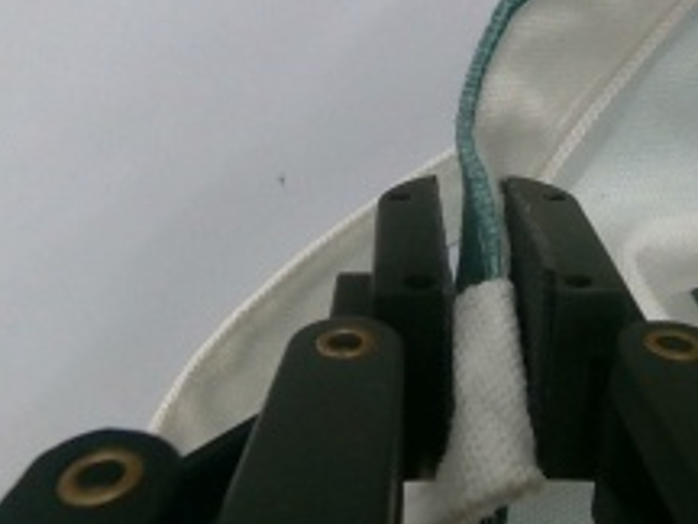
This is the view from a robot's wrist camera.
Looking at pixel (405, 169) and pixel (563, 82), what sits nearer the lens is pixel (563, 82).
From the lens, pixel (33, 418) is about 19.2 centimetres away.
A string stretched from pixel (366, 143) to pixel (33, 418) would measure 11.6 centimetres.
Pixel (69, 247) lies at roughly 20.9 centimetres from the camera.
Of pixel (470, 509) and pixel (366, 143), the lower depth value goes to pixel (470, 509).
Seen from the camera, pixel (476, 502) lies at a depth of 8.2 centimetres.
